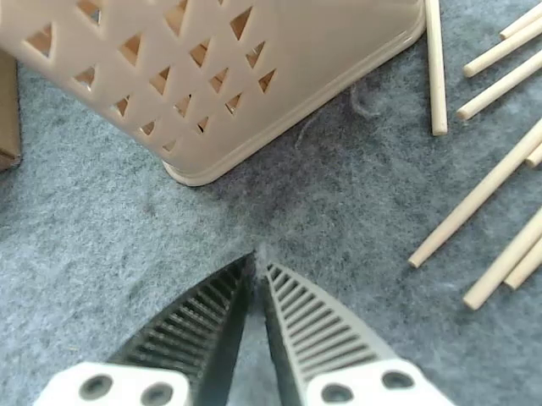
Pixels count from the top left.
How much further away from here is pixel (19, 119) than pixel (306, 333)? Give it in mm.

about 137 mm

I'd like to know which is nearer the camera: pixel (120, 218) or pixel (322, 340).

pixel (322, 340)

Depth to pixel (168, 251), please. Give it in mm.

about 175 mm

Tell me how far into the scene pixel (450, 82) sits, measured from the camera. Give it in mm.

about 162 mm

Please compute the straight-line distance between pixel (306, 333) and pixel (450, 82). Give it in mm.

about 127 mm

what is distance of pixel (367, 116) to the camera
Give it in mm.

about 168 mm

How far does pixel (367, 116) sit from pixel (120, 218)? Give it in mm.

about 126 mm

